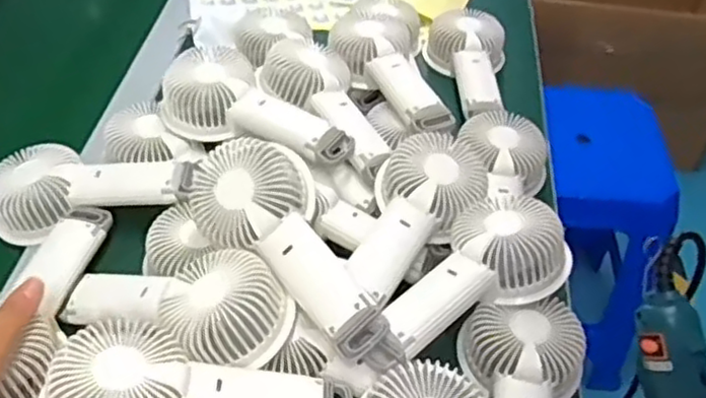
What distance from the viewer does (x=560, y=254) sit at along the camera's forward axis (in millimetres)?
501

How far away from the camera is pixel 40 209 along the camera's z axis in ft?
1.79

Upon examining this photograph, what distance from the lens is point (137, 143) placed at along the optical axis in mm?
587

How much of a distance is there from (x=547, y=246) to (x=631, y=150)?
66.4 centimetres

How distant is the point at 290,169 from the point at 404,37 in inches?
8.99

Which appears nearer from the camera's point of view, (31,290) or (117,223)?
(31,290)

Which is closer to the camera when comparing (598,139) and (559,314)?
(559,314)

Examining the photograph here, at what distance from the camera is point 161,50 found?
75.8 cm

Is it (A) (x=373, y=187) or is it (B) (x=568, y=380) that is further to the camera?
(A) (x=373, y=187)

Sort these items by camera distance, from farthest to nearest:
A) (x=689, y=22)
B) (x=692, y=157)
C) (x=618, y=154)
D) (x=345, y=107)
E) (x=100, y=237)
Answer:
(x=692, y=157), (x=689, y=22), (x=618, y=154), (x=345, y=107), (x=100, y=237)

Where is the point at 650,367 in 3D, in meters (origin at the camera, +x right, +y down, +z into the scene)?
(0.178, 0.101, 0.411)

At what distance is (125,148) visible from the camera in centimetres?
58.6

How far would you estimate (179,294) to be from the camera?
17.90 inches

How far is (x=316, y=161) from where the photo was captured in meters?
0.56

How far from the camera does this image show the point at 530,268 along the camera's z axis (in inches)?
19.30

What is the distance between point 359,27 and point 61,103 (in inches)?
25.24

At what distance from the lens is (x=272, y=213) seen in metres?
0.47

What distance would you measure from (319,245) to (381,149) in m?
0.15

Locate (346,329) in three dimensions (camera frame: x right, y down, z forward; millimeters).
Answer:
(-4, 85, 446)

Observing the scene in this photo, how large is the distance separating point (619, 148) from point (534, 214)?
655mm

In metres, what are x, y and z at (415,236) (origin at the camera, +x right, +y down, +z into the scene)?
(0.046, 0.027, 0.508)

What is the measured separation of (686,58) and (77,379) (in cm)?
146.4

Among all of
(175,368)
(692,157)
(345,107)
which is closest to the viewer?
(175,368)
